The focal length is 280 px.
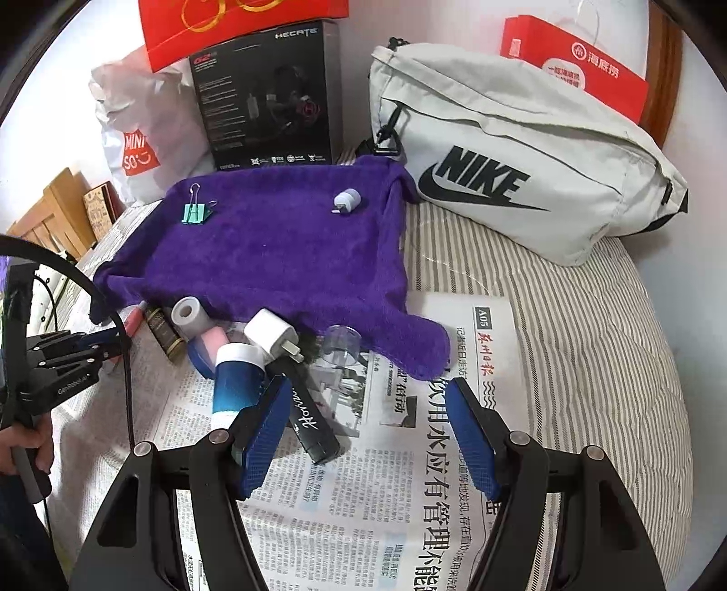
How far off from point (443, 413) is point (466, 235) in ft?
0.638

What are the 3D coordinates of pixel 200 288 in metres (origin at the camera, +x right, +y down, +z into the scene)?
(-0.137, -0.017, 0.196)

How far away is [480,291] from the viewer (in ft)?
0.782

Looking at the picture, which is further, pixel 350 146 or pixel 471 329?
pixel 350 146

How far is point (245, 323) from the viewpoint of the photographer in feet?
0.717

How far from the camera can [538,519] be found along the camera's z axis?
0.136 feet

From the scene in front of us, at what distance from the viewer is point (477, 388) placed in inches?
7.15

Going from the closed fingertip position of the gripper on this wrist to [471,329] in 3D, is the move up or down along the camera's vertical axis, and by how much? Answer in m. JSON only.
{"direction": "up", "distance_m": 0.021}

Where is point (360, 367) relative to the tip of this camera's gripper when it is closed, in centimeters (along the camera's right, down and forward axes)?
(-0.8, 0.5, 6.8)

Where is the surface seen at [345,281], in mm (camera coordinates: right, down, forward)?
(-21, -24, 238)

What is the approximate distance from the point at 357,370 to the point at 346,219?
16.8cm

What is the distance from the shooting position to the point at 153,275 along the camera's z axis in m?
0.253

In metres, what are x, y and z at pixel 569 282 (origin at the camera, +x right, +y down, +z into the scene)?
(0.218, -0.030, 0.247)

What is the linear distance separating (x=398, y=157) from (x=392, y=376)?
23.8 centimetres

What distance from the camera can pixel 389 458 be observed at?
15.8cm

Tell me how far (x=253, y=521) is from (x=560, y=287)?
33.3 cm

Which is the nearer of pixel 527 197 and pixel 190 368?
pixel 190 368

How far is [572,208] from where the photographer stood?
0.201 meters

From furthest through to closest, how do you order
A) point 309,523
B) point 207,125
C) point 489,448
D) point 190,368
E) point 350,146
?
point 350,146, point 207,125, point 190,368, point 309,523, point 489,448

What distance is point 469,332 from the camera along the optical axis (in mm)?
207

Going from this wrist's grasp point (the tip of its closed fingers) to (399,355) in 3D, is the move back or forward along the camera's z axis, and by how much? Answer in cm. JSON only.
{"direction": "forward", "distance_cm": 5.9}

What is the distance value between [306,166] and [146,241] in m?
0.233

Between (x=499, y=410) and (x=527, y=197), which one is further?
(x=527, y=197)

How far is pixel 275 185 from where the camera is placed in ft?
1.055

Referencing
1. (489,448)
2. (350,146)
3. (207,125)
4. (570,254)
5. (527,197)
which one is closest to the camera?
(489,448)

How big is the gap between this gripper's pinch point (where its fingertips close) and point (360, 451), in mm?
63

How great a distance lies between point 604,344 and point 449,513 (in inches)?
8.50
